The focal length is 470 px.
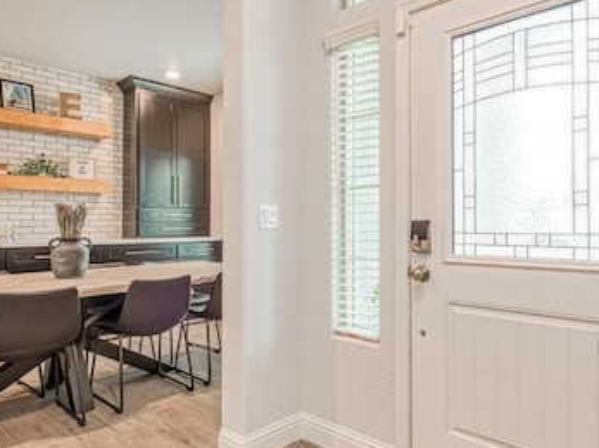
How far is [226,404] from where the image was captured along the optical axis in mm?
2323

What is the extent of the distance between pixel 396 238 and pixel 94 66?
4488 millimetres

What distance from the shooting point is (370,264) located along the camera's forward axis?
219 centimetres

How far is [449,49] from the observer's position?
72.2 inches

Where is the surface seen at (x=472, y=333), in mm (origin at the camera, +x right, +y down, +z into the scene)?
(675, 423, 1778)

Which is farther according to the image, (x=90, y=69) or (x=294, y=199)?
(x=90, y=69)

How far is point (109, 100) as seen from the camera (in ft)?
19.0

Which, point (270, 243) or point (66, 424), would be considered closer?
point (270, 243)

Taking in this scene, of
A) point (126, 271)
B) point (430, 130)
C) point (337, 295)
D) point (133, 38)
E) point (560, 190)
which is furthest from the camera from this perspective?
point (133, 38)

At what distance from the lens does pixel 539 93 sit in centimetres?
159

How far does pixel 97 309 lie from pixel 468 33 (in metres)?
2.75

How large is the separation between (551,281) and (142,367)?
2971 mm

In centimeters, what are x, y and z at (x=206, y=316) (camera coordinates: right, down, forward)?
(-63, 65, 346)

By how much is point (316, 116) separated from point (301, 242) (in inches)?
25.4

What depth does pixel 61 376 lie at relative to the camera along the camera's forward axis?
334 cm

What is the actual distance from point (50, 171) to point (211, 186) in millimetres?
1871

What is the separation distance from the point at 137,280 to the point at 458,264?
1.91m

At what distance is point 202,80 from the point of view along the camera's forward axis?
18.6 feet

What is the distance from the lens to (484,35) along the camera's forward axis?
5.69ft

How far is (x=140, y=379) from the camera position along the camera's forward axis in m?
3.48

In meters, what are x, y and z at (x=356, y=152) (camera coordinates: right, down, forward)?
(0.28, -0.34, 2.23)

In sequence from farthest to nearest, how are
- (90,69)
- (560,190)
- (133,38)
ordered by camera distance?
1. (90,69)
2. (133,38)
3. (560,190)

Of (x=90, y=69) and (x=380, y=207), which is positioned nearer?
(x=380, y=207)
